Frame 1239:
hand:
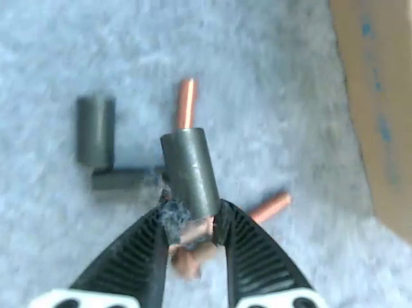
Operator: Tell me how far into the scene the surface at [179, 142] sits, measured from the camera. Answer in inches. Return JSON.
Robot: {"answer_in": 3.8}
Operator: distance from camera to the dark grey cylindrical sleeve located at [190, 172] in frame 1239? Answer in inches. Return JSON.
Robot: {"answer_in": 3.8}
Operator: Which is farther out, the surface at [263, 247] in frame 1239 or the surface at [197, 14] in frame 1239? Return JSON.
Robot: {"answer": "surface at [197, 14] in frame 1239"}
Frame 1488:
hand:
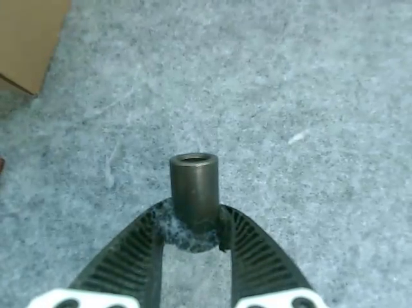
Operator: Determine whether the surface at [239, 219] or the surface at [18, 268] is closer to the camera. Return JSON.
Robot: {"answer": "surface at [239, 219]"}
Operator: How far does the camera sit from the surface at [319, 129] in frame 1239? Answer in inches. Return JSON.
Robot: {"answer_in": 6.0}
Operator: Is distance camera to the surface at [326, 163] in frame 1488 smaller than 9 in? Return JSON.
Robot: {"answer": true}
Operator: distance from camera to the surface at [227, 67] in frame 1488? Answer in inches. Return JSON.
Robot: {"answer_in": 6.6}
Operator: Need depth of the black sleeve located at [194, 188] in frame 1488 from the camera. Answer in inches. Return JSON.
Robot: {"answer_in": 4.0}
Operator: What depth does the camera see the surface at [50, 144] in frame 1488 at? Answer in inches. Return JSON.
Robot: {"answer_in": 6.3}
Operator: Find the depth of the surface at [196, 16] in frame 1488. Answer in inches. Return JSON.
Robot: {"answer_in": 6.8}
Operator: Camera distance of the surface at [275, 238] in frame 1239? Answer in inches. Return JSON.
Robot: {"answer_in": 6.5}
